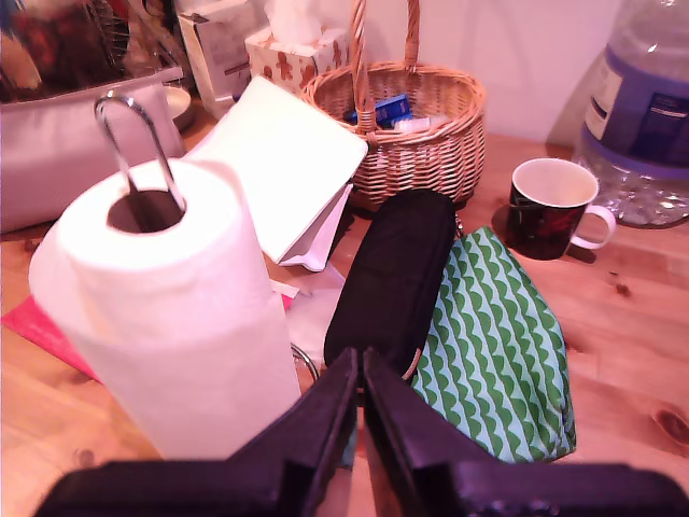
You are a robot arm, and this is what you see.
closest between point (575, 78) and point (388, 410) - Point (388, 410).
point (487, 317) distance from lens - 43 centimetres.
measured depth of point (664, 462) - 37 centimetres.
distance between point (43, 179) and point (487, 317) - 52 centimetres.
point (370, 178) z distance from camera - 53 centimetres.
